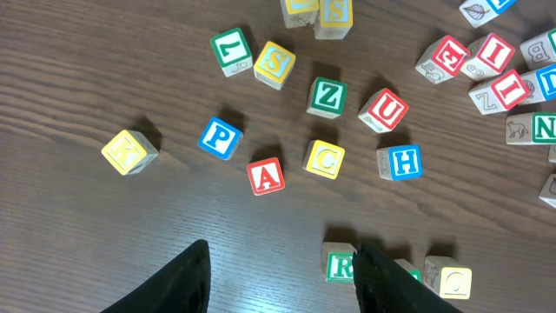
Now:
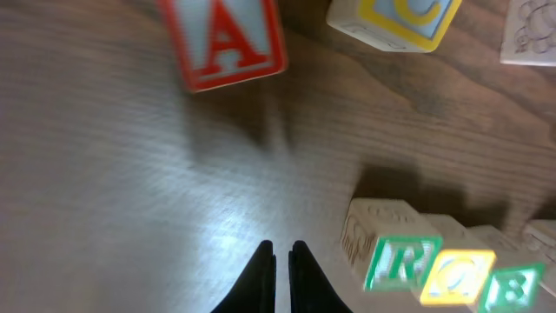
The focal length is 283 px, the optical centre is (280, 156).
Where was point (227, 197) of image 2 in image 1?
[264, 241]
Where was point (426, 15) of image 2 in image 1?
[330, 167]
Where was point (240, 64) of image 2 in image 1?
[270, 186]
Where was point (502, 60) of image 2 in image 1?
[381, 176]
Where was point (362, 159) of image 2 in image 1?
[325, 222]
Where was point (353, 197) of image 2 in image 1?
[323, 242]
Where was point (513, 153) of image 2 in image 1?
[402, 218]
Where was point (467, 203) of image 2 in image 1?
[385, 244]
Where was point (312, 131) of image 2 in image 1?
[300, 210]
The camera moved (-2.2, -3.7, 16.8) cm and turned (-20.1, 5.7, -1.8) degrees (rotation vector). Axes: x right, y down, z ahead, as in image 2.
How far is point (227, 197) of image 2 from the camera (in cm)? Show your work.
In image 1: (264, 241)
Lens distortion: small
Corrected for the turn = (264, 241) rotated by (20.1, -5.7, 1.8) degrees = (235, 139)
Shift in y = 139 - 197 = -58 px
Pixels from centre = 139 - 156 = -17 px
Depth = (focal length * move down - pixels from centre * move ahead) / shift = (283 * (-3.7) - (-17) * 16.8) / (-58) = (-1047.1 - (-285.6)) / (-58) = -761.5 / (-58) = 13.1 cm
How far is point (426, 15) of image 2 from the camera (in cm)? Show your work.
In image 1: (330, 167)
Lens distortion: small
Corrected for the turn = (330, 167) rotated by (20.1, -5.7, 1.8) degrees = (304, 66)
Shift in x = 304 - 426 = -122 px
Pixels from centre = 304 - 280 = 24 px
Depth = (focal length * move right - pixels from centre * move ahead) / shift = (283 * (-2.2) - 24 * 16.8) / (-122) = (-622.6 - 403.2) / (-122) = -1025.8 / (-122) = 8.4 cm
